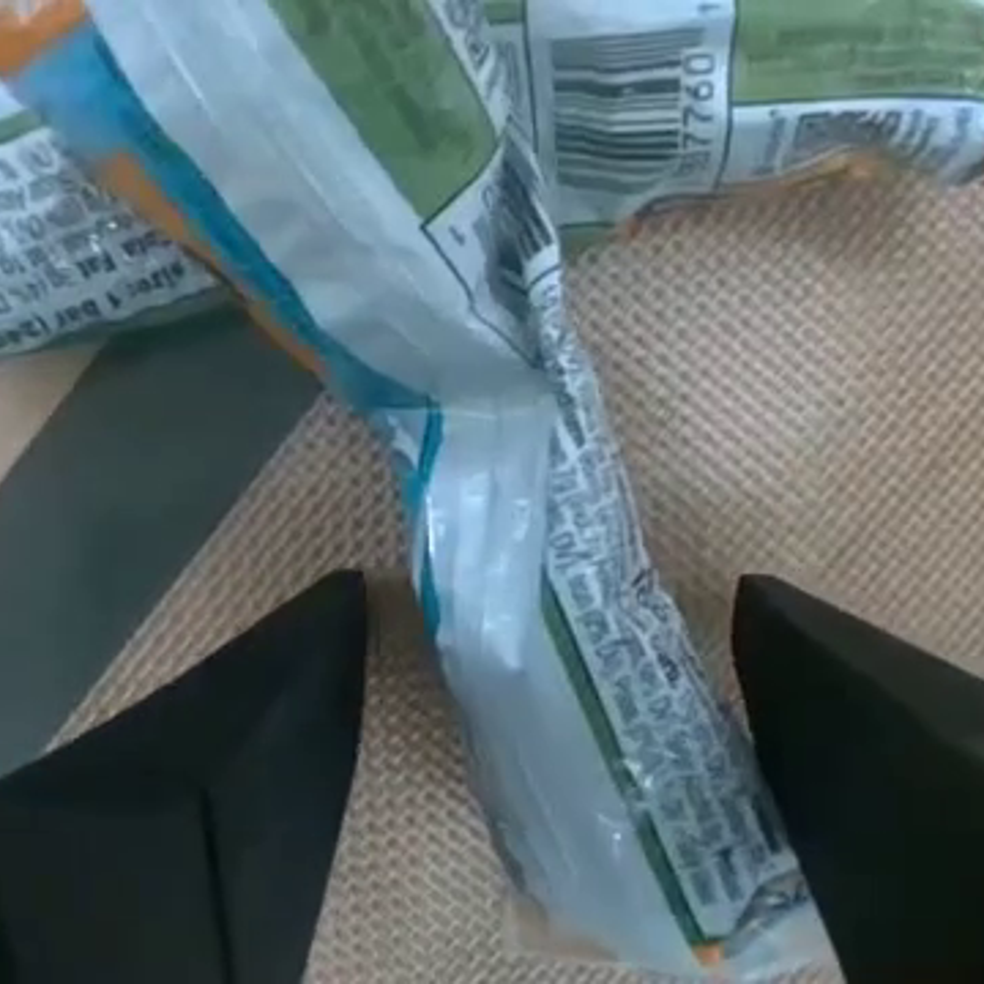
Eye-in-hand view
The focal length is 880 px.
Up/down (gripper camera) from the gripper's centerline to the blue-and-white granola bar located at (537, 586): up
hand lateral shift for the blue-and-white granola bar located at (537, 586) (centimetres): 0.4 to the left
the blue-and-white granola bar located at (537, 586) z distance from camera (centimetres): 8.2
